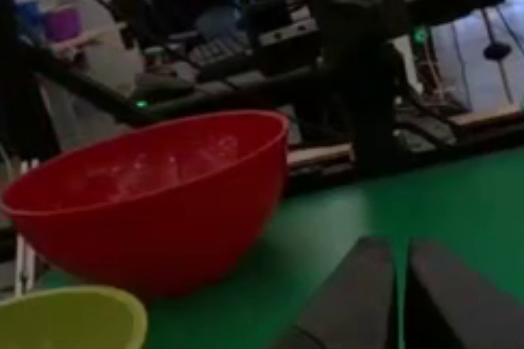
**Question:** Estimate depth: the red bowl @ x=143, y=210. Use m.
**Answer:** It's about 0.508 meters away.

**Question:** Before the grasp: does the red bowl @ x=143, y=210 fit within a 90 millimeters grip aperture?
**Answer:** No.

